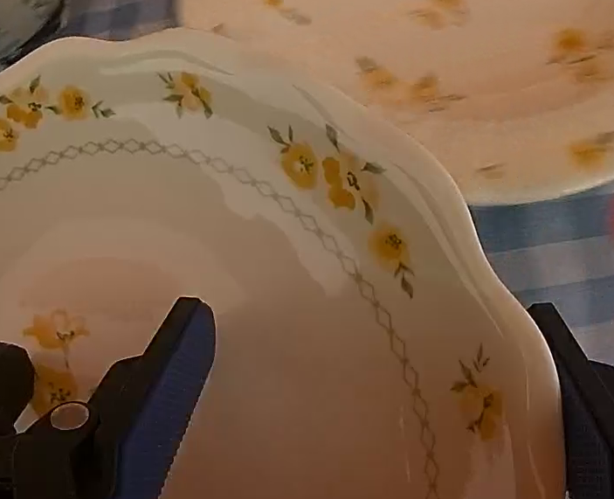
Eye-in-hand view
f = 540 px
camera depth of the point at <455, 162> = 0.138 metres
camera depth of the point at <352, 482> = 0.116 metres
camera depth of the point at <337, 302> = 0.121 metres
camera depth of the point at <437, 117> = 0.147 metres
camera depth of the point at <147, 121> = 0.133 metres
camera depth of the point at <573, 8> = 0.171 metres
